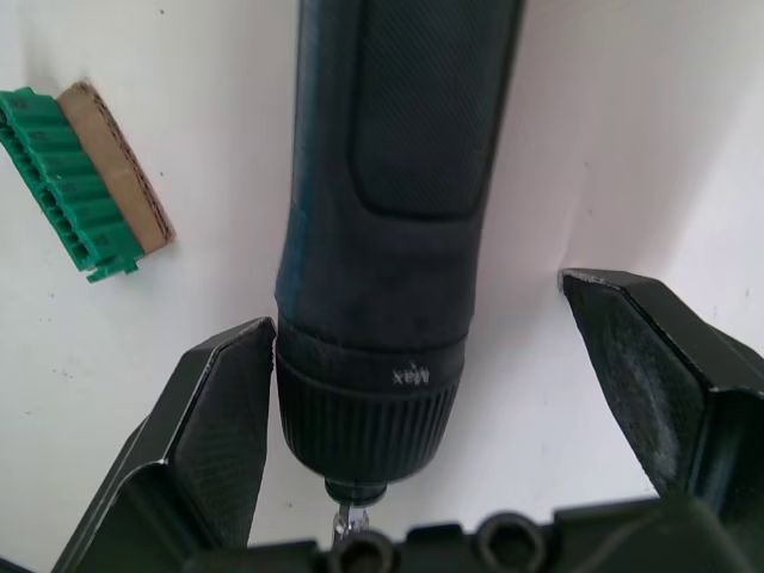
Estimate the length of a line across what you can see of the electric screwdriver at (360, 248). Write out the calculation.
Physical size ~ 3.4 cm
Edge pixels: (286, 242), (476, 258)
Size in pixels = sqrt((476 - 286)**2 + (258 - 242)**2) = 191 px
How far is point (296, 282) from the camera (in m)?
0.083
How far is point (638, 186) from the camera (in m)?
0.092
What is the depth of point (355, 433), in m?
0.087
